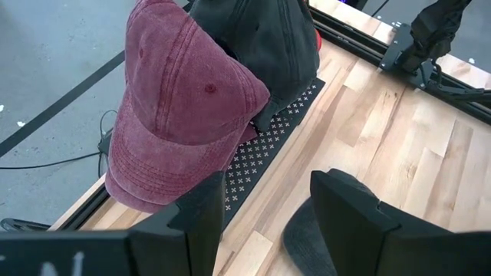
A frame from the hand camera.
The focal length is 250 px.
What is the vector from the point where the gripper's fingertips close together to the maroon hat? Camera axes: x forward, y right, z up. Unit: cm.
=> (9.6, -5.3, 5.5)
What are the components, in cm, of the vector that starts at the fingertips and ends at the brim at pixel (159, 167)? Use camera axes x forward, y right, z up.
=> (15.1, -10.3, -1.0)
